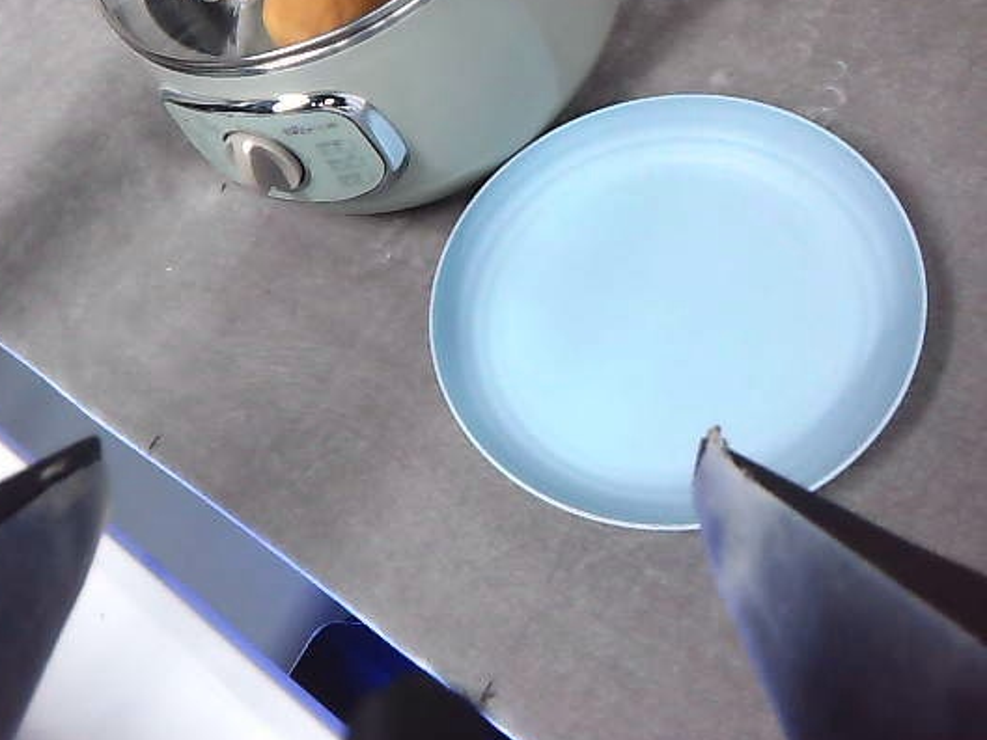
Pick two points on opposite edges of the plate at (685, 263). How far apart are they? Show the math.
True size ≈ 19.8 cm
Opposite edges: (442, 385), (914, 232)
Size in the image = √((914 - 442)² + (385 - 232)²) = 496 px
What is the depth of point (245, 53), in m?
0.462
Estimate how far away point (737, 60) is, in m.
0.417
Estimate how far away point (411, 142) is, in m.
0.379
